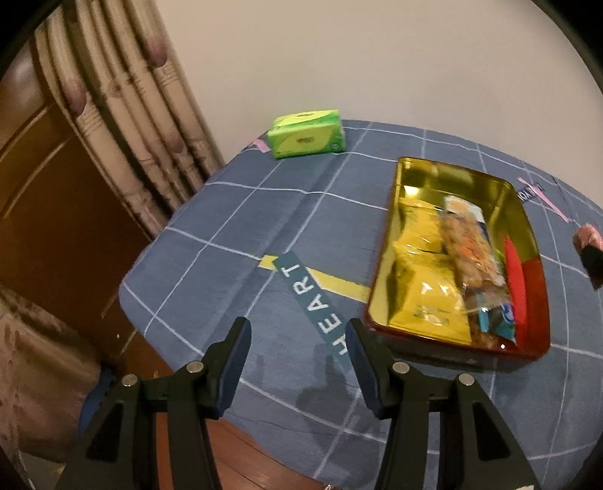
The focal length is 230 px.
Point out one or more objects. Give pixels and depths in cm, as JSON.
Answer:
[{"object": "green tissue pack", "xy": [308, 133], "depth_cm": 36.1}, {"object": "curtain", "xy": [124, 112], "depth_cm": 44.7}, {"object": "gold-lined tin", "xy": [414, 176], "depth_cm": 27.7}]

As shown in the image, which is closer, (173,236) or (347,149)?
(173,236)

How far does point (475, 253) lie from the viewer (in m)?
0.148

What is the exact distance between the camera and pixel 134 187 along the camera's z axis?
0.586 meters

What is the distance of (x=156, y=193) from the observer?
0.687 m

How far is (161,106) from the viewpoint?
0.555 metres

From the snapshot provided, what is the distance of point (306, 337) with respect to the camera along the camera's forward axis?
0.203 meters

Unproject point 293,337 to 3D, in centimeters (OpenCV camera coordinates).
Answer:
(-0.3, 7.2, 20.5)

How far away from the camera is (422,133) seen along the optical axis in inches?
15.31

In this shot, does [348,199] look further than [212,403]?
Yes

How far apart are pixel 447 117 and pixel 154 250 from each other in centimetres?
63.0

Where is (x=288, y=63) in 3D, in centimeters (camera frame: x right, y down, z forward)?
(-2.1, -48.6, 42.2)

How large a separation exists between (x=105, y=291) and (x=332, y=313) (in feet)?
3.185

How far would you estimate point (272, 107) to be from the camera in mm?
555

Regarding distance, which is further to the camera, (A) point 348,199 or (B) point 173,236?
(B) point 173,236

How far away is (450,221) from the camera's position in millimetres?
163

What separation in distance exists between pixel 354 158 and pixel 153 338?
40.6 centimetres

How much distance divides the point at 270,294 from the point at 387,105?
1.562 ft
